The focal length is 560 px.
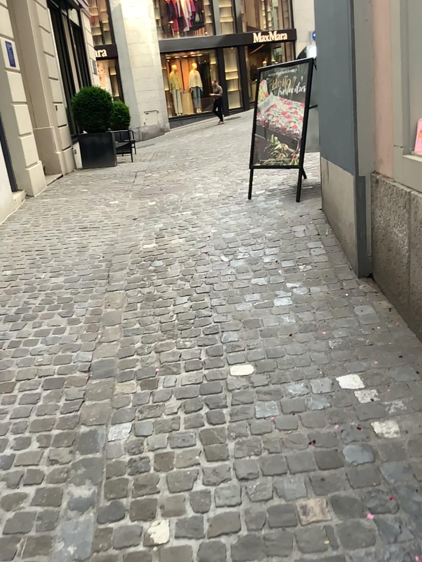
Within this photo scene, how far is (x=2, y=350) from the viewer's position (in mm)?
2985

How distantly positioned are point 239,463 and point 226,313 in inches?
46.4

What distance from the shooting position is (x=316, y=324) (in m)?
2.90

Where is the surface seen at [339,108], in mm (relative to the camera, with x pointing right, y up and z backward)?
(783, 1050, -3383)

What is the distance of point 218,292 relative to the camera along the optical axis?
3381 millimetres

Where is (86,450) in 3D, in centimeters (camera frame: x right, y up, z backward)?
(-49, -67, -221)

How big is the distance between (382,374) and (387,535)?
0.83 meters

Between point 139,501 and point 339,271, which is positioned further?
point 339,271

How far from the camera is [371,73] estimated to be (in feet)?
9.48

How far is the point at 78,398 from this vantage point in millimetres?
2537

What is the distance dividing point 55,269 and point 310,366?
7.23ft

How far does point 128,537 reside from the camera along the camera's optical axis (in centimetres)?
181

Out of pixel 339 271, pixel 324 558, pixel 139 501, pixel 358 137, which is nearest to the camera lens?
pixel 324 558

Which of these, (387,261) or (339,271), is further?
(339,271)

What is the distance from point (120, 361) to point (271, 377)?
2.52ft

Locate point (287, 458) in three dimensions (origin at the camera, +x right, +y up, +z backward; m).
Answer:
(0.27, -0.64, -2.04)

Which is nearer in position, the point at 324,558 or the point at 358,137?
the point at 324,558

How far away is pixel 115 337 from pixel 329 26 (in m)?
2.19

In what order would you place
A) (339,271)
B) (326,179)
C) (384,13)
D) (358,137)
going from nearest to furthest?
(384,13), (358,137), (339,271), (326,179)

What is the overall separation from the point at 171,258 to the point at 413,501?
8.25 feet

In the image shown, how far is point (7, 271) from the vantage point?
4045 mm

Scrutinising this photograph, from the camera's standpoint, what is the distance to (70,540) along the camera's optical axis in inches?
71.8

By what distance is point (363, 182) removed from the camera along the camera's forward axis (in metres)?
3.15
